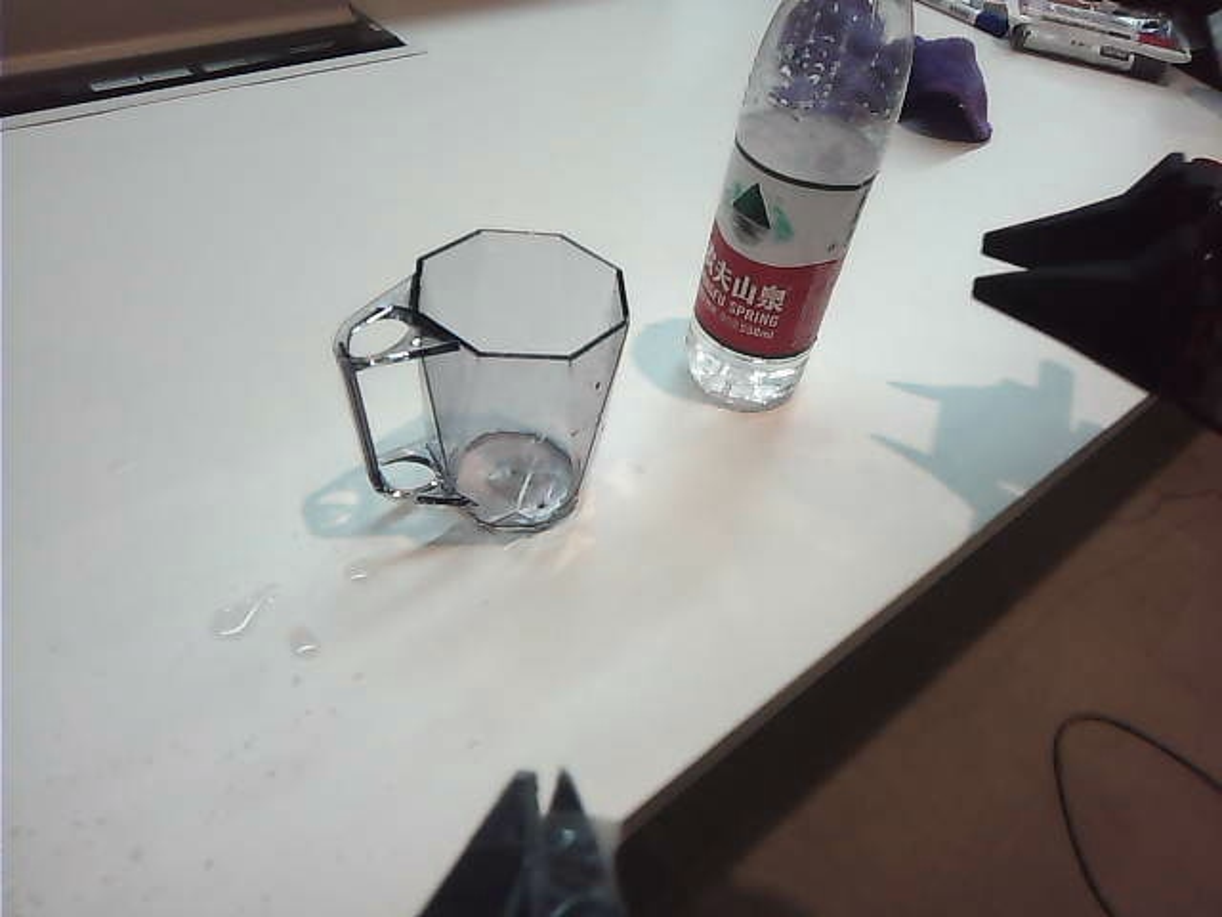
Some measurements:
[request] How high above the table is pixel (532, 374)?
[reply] roughly 0.092 m
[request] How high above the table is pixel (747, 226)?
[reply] roughly 0.099 m
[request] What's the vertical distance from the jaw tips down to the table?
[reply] roughly 0.195 m
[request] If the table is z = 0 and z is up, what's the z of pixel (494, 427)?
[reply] roughly 0.063 m
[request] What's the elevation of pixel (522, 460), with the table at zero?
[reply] roughly 0.044 m
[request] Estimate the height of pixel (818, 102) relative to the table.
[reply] roughly 0.156 m
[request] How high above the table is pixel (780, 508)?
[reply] roughly 0.000 m
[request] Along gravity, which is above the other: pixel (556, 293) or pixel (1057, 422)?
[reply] pixel (556, 293)
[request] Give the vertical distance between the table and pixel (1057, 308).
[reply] roughly 0.098 m
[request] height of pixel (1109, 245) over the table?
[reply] roughly 0.112 m
